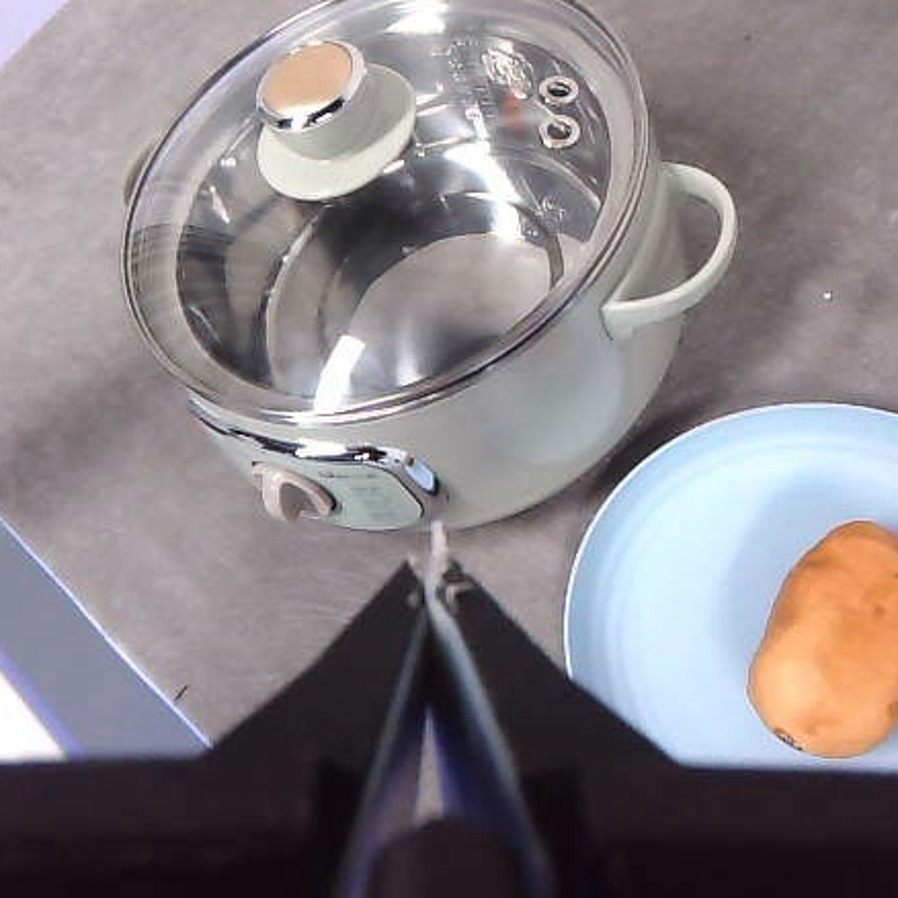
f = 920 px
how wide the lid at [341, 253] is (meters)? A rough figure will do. To fit around the lid at [341, 253], the fingers should spread 0.23 meters.
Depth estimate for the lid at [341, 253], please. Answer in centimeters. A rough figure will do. From the lens, the lid at [341, 253] is about 52 centimeters away.
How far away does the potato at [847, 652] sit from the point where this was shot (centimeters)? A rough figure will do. The potato at [847, 652] lies at roughly 33 centimeters from the camera.
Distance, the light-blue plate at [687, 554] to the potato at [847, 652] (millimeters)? The potato at [847, 652] lies at a distance from the light-blue plate at [687, 554] of about 93 millimeters.
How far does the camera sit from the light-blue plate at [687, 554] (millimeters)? The estimated depth of the light-blue plate at [687, 554] from the camera is 412 millimeters.
